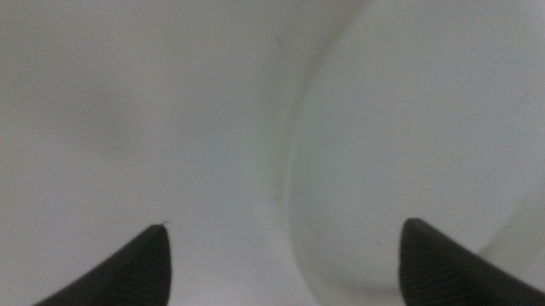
Prompt: Camera distance of pixel (199,13)? Tell me briefly.
Response: About 0.140 m from the camera.

Prompt: what is distance of pixel (527,83) to the camera
Tell me briefly.
Response: It's 0.207 m away.

Prompt: am i right that pixel (474,57) is further from camera than pixel (226,137)
Reply YES or NO.
Response: YES

Prompt: Which is further into the scene, pixel (460,257) or pixel (192,289)? Tell me briefly.
Response: Pixel (192,289) is deeper.

Prompt: Could you estimate how far pixel (222,140) is from the camera? Tell me briefly.
Response: I'd estimate 0.156 m.

Prompt: Length of the straight line joining pixel (474,57) and pixel (199,13)? Tell me briefly.
Response: Just about 0.133 m.

